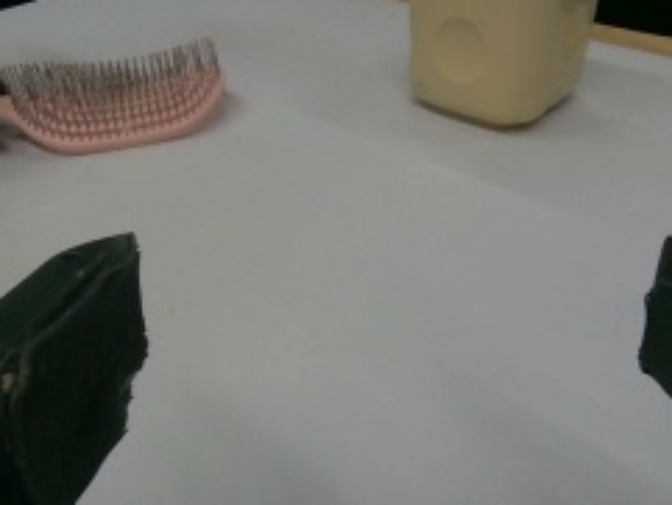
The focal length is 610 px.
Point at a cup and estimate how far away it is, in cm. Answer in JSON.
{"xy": [506, 6], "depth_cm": 28.7}
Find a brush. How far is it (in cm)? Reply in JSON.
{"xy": [110, 96], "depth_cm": 35.2}
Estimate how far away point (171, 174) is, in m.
0.309
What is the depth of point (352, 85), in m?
0.387
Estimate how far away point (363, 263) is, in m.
0.246
